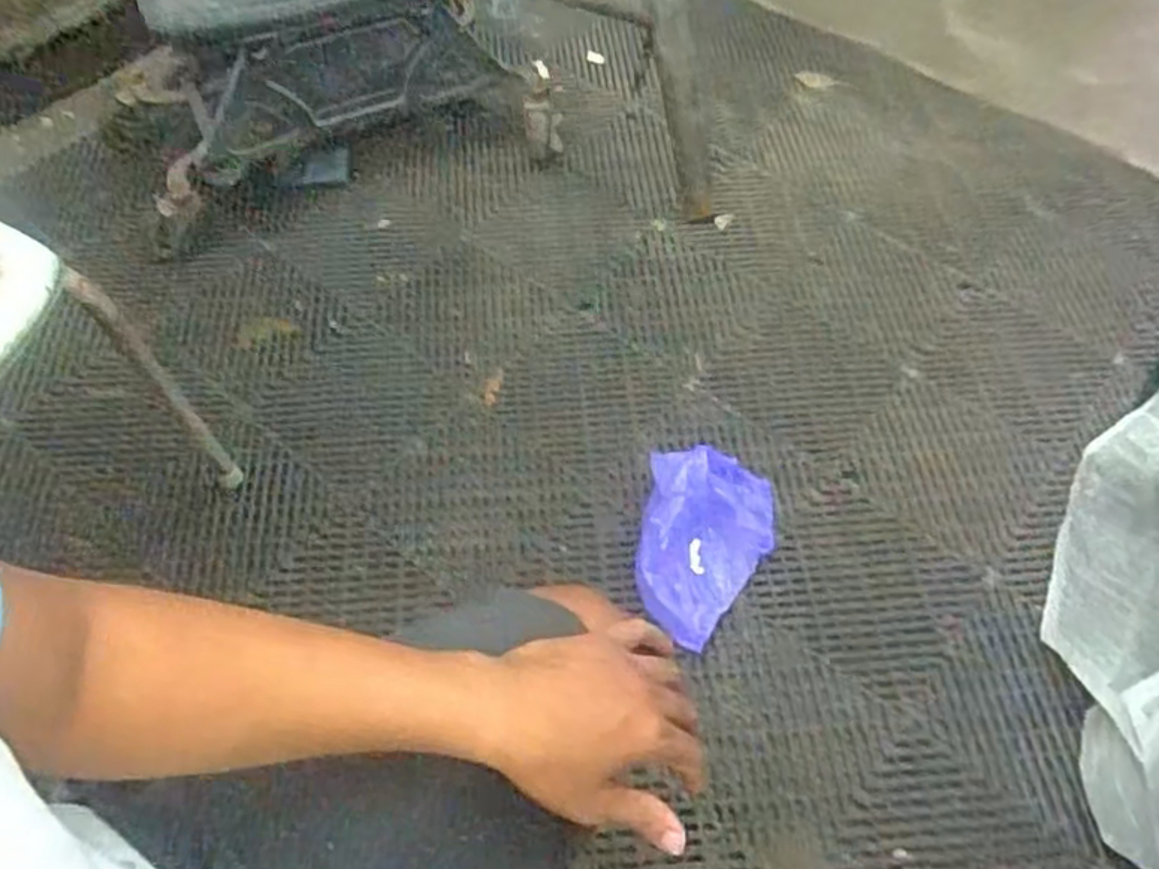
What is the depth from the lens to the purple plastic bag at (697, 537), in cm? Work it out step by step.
Edge pixels: (720, 452), (689, 652)
Actual size parallel to the image plane ~ 22.3 cm
Size in the image = sqrt((720 - 689)**2 + (652 - 452)**2) = 202 px
Focal length ~ 900 px
Depth = focal length * actual size / size in the image = 900 * 22.3 / 202 = 99.4 cm
